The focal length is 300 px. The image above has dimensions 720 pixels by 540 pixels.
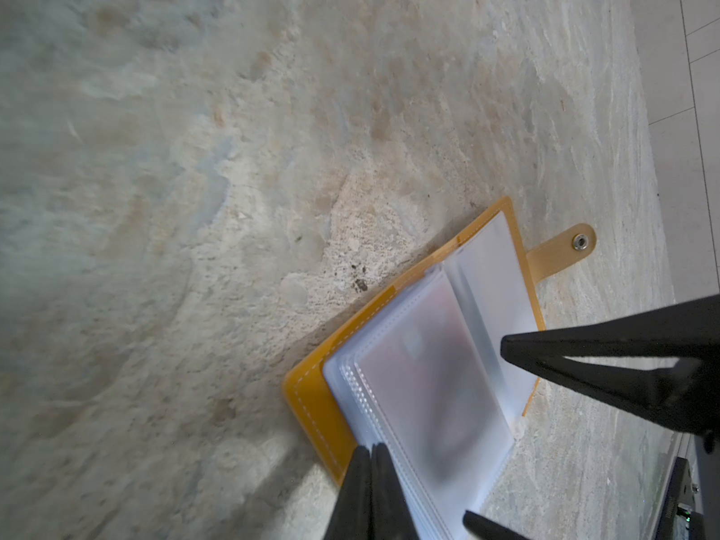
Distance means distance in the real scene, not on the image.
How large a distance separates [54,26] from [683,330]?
0.622 ft

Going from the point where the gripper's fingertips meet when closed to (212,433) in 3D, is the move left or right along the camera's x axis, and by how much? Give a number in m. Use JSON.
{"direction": "left", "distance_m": 0.043}

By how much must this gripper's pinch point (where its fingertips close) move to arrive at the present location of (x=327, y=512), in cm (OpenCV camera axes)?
(-1.3, 2.2, 0.9)

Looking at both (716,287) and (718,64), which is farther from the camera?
(716,287)

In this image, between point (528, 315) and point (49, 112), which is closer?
point (49, 112)

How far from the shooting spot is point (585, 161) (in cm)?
28.4

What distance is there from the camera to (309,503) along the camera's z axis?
0.318ft

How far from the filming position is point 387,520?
0.060 m

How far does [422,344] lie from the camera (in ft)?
0.385

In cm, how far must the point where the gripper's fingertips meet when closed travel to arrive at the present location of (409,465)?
2.6

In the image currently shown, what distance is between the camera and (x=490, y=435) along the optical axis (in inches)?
5.37

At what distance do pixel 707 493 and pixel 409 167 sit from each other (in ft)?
0.538

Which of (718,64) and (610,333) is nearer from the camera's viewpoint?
(610,333)

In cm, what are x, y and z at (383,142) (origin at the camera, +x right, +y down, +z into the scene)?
(1.0, -5.2, 13.5)

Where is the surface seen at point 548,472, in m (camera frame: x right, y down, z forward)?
(0.125, 0.126, 0.189)

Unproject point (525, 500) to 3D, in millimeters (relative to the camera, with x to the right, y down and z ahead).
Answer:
(99, 129, 170)

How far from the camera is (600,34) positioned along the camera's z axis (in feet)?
1.137

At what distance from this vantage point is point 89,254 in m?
0.075

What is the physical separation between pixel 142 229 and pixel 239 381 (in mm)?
47

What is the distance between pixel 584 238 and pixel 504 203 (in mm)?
70

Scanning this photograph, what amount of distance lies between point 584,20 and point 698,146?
346 mm

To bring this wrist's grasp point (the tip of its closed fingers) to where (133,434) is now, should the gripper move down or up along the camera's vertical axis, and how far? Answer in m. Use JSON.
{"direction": "up", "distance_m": 0.018}

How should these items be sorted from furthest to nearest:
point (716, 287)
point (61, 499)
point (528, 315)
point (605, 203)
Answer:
point (716, 287) → point (605, 203) → point (528, 315) → point (61, 499)

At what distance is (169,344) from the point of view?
81mm

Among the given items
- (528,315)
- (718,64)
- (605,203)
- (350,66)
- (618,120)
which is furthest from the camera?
(718,64)

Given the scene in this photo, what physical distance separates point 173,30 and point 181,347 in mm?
85

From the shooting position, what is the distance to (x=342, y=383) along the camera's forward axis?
0.320 feet
